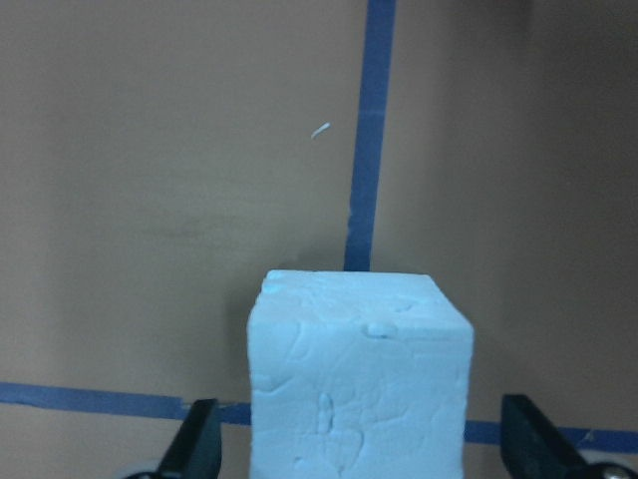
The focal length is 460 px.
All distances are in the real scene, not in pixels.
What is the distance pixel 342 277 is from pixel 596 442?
12.9cm

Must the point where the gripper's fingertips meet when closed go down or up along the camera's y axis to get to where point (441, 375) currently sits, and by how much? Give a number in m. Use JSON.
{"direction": "up", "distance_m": 0.022}

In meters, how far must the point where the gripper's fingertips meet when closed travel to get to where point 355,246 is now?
0.058

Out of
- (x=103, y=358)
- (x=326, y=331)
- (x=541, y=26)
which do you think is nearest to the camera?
(x=326, y=331)

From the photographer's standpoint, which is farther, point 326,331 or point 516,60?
point 516,60

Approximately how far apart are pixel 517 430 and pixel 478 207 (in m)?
0.078

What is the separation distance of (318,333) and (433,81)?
10.2 centimetres

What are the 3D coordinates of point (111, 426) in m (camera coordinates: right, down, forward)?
(-0.086, 0.076, 0.190)

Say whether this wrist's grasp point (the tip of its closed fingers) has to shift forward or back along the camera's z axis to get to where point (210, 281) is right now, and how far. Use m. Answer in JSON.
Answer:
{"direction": "forward", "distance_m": 0.019}

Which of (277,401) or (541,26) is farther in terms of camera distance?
(541,26)

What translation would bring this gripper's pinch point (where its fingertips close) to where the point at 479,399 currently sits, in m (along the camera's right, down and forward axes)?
(0.051, 0.006, 0.026)

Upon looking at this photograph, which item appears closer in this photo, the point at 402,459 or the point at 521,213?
the point at 402,459

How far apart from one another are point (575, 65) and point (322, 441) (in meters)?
0.153

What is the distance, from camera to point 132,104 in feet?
0.549

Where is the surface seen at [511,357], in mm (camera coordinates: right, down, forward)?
(75, 46, 183)

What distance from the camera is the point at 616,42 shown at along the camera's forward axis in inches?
6.40

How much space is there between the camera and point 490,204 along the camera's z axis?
0.173 metres

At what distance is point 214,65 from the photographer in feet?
0.541

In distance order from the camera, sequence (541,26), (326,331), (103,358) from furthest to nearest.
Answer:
1. (103,358)
2. (541,26)
3. (326,331)

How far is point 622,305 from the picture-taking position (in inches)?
7.07

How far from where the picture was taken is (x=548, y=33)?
0.162 metres

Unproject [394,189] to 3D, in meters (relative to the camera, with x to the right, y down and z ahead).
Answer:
(0.027, -0.019, 0.172)

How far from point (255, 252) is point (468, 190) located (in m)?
0.083

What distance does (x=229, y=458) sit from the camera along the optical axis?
192mm

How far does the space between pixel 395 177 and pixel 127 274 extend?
0.358 feet

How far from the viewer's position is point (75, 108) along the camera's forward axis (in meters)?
0.168

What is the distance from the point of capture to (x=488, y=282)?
0.585 feet
